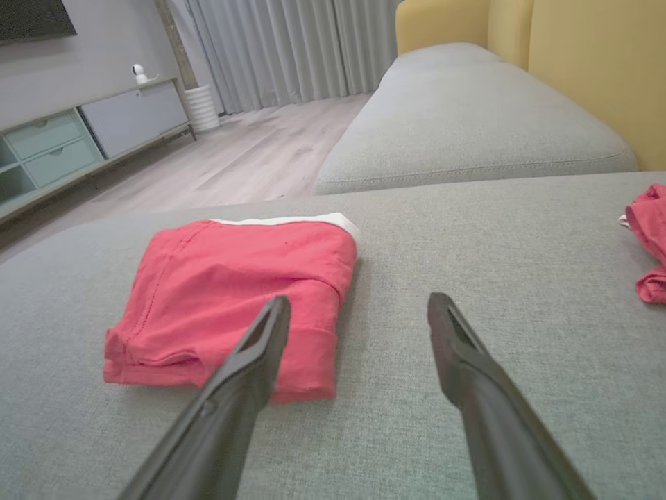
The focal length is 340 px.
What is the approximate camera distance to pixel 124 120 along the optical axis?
7.711ft

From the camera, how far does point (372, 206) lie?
0.386 metres

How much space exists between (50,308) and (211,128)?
3310 mm

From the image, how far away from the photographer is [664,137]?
0.475 m

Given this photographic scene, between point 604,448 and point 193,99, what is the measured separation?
11.668 ft

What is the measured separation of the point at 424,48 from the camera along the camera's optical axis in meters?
2.351

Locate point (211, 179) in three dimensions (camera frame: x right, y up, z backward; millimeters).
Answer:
(-670, 386, -1969)

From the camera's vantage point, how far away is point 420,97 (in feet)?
2.940

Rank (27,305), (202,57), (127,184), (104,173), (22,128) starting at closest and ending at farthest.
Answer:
(27,305), (22,128), (127,184), (104,173), (202,57)

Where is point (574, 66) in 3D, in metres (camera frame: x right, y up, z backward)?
(0.592, 0.452, -0.821)

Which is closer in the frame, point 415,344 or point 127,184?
point 415,344

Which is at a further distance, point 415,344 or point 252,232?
point 252,232

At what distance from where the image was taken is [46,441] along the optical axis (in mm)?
212

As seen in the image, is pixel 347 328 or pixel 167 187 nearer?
pixel 347 328

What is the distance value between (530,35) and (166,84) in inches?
98.67

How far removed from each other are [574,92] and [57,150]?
2.385 meters

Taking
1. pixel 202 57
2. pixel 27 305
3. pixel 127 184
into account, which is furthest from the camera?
pixel 202 57

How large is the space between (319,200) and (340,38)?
3.469 metres

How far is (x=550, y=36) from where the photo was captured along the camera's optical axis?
1.023m

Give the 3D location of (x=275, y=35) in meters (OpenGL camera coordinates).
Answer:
(-0.544, 2.049, -3.453)

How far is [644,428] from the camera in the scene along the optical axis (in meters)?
0.139

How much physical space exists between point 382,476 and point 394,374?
0.054 m

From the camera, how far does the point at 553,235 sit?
26.8 cm
